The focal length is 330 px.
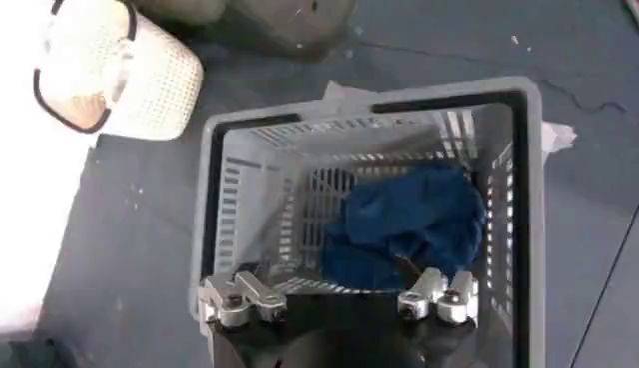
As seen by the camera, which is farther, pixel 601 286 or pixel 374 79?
pixel 374 79

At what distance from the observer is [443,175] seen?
14.40 inches

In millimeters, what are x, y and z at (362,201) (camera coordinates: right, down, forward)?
(55, 21, 401)

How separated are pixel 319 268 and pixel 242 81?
0.34 metres

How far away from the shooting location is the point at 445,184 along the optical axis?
0.36m

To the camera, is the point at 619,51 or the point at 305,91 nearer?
the point at 619,51

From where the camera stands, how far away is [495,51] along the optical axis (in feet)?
1.22

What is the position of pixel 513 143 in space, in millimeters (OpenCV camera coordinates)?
(146, -30, 244)

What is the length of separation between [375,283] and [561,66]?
0.31m

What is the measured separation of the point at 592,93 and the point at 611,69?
0.03 meters

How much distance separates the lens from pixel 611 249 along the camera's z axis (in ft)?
1.03

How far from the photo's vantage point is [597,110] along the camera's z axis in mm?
326

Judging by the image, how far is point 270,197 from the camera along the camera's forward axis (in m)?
0.43

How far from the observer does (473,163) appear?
373 millimetres

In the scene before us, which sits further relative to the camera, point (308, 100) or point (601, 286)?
point (308, 100)

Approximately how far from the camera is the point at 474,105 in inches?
10.09

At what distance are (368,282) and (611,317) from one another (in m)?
0.24
